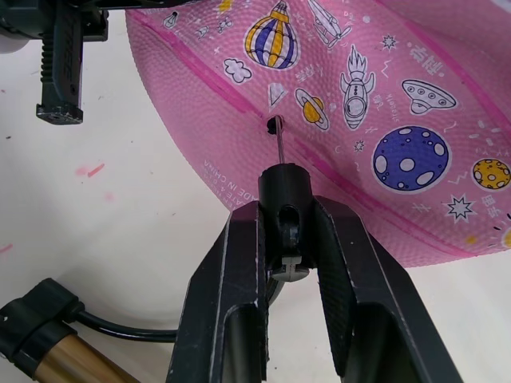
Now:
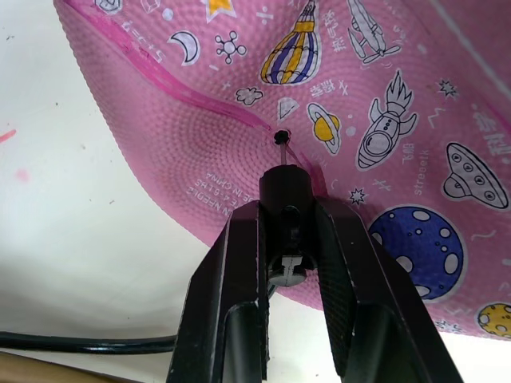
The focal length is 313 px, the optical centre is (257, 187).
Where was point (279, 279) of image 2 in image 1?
on the gripper
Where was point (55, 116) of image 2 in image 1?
[130, 149]
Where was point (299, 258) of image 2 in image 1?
on the gripper
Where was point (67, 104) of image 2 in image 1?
[139, 140]
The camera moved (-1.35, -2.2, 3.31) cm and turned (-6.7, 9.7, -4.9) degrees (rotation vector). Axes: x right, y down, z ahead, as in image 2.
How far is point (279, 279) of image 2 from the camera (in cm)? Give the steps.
Same point in image 1: it moves with the camera, so can't triangulate
Depth ≈ 9.4 cm
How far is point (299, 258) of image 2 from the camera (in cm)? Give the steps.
Same point in image 1: it moves with the camera, so can't triangulate
Depth ≈ 8.6 cm
